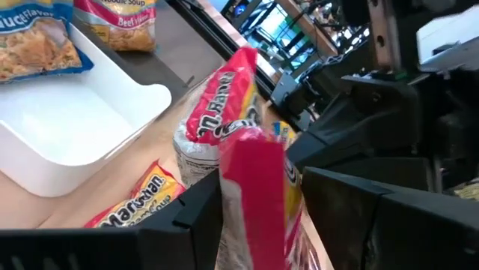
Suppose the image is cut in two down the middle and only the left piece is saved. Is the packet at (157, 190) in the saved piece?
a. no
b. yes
b
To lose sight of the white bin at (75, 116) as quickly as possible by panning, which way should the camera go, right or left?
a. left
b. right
b
